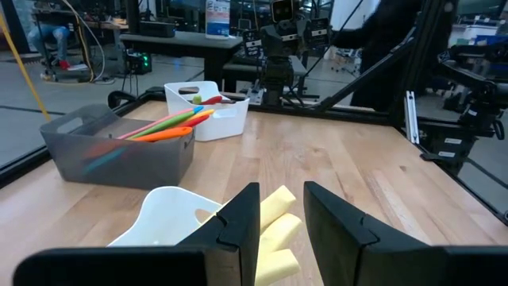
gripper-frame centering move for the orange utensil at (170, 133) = left 5.3 inches; down 2.2 inches
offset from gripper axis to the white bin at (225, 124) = left 3.1 inches; down 3.5 inches
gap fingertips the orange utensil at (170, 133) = 11.6 inches
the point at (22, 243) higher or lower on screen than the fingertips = lower
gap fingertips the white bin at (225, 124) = 17.7 inches
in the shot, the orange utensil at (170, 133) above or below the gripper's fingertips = above
